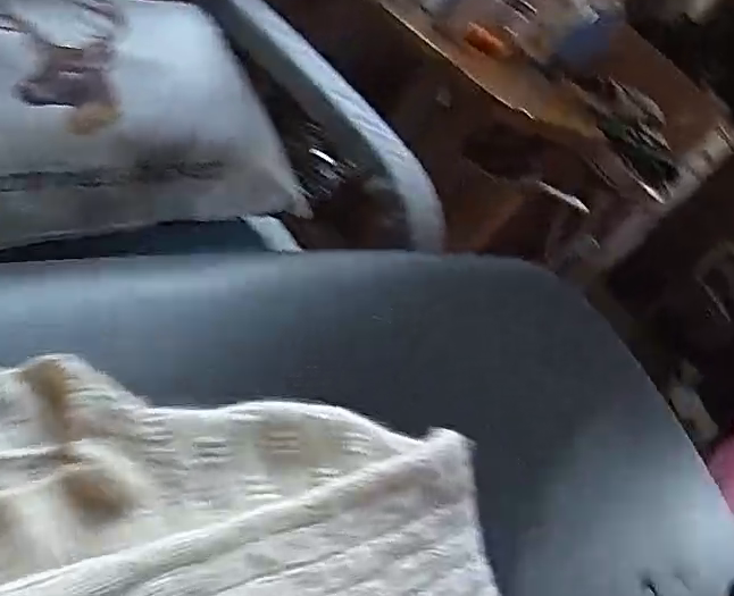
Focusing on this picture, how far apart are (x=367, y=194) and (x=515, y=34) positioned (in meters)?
0.74

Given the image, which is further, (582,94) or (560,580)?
(582,94)

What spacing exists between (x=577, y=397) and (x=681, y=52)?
1934mm

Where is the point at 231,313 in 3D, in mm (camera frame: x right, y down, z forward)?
(-70, 8, 361)

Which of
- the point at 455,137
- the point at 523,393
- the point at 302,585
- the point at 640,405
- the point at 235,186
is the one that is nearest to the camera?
the point at 302,585

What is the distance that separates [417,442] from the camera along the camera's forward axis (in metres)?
0.35

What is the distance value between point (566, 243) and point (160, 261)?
1589 mm

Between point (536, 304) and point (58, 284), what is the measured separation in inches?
15.56

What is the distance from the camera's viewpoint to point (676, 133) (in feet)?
5.89

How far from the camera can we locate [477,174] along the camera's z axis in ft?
3.97

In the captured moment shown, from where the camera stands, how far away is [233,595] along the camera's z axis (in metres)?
0.23

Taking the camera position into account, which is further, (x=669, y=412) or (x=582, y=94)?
(x=582, y=94)

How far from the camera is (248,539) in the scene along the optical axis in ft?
0.83

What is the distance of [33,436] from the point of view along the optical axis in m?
0.24

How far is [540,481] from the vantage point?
0.42 metres

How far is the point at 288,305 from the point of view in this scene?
15.41 inches

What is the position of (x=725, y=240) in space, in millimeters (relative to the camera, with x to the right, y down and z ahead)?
(1389, -282, 2469)

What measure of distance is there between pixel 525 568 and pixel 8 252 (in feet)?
1.60

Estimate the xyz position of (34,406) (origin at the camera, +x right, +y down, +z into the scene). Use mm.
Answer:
(-127, 39, 245)

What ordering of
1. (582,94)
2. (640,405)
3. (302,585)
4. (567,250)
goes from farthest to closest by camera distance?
(567,250) → (582,94) → (640,405) → (302,585)

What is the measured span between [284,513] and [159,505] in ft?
0.18

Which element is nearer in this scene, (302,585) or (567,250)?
(302,585)

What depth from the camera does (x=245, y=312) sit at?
0.37 metres
